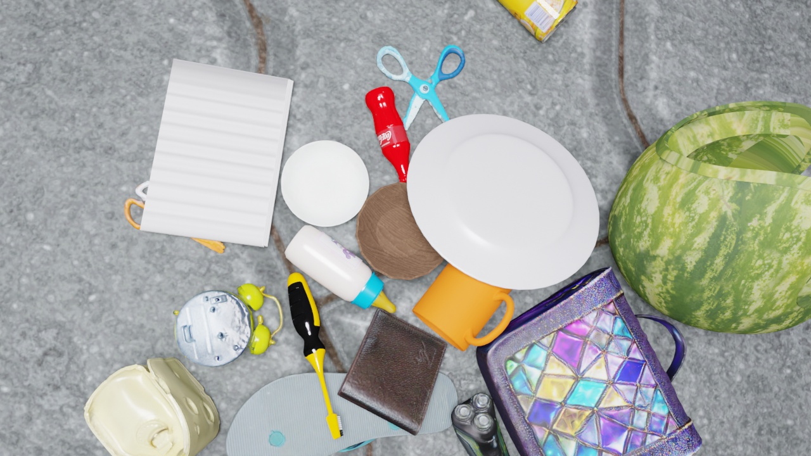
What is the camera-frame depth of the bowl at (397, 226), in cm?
70.4
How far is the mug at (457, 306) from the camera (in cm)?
66.9
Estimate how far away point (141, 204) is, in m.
0.675
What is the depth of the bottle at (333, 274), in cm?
68.1
